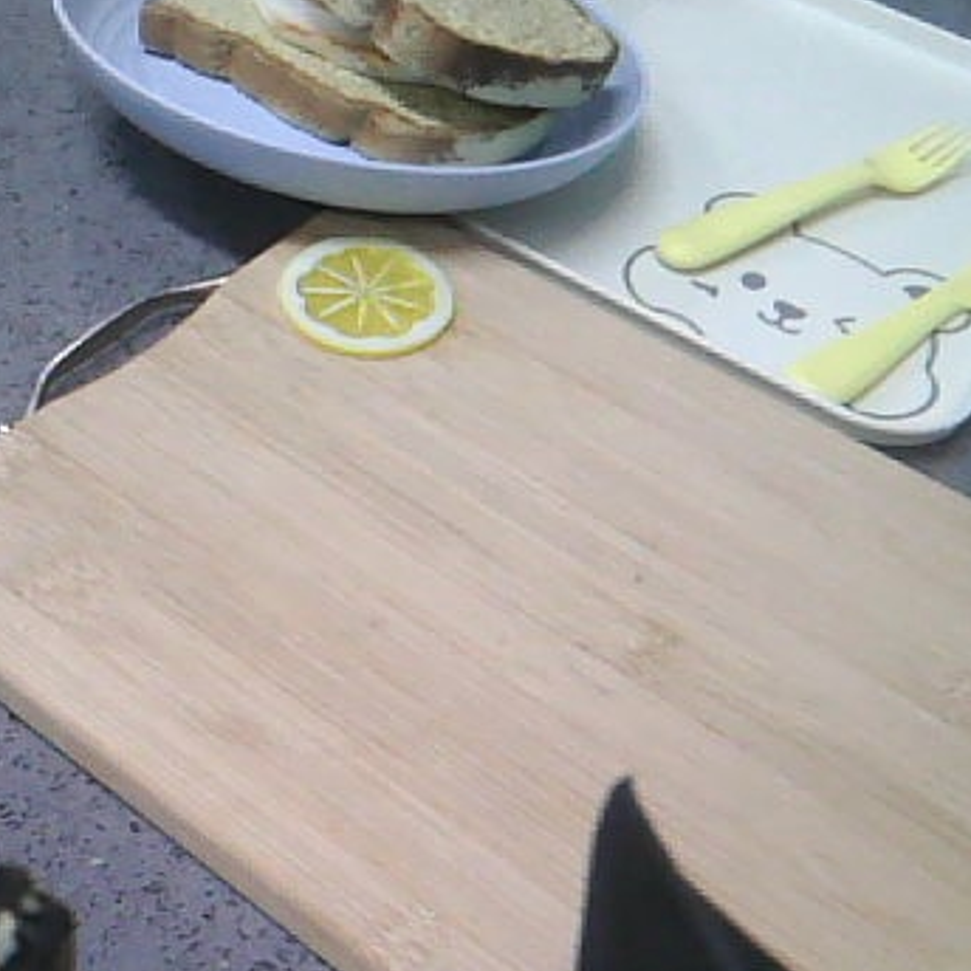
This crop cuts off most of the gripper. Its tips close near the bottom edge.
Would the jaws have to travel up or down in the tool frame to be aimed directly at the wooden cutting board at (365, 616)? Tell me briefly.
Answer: Go down.
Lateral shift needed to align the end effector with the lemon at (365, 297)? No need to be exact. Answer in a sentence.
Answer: The lateral shift required before the jaws line up with the lemon at (365, 297) is 2 cm to the right.
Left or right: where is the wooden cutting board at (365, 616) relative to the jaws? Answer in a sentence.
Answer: The wooden cutting board is positioned to the gripper's right.
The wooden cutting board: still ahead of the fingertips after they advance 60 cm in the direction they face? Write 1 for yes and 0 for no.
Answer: 0
